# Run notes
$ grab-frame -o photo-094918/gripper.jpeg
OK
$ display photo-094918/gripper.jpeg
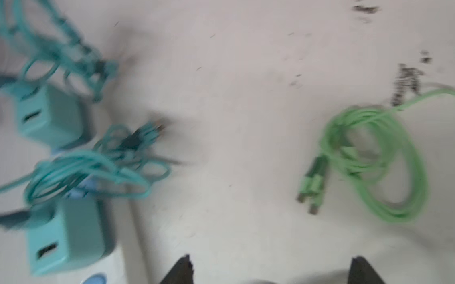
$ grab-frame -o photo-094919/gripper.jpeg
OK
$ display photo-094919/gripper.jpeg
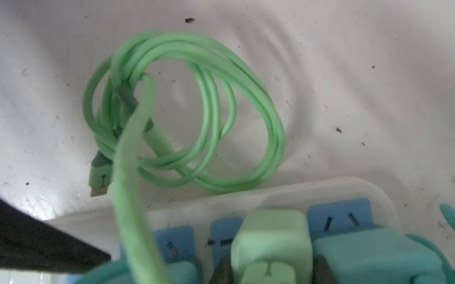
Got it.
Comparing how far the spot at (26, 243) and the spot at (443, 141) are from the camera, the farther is the spot at (443, 141).
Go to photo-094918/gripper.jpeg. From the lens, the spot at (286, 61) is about 0.268 meters away.
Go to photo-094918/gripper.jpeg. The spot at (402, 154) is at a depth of 0.217 meters.
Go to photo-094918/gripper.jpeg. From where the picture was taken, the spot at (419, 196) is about 0.201 meters away.
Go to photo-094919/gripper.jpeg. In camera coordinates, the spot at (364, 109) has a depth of 0.157 meters.
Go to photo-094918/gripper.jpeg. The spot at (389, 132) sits 0.217 meters from the camera.
